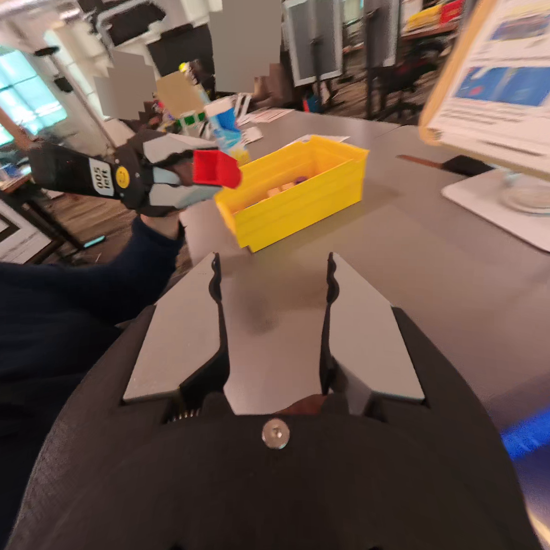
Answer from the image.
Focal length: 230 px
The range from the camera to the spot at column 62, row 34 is 432.8 cm.
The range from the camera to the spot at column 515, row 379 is 22.6 cm.
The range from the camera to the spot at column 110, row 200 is 370.2 cm.
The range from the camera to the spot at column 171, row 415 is 5.9 cm.
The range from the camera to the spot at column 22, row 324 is 28.4 cm.
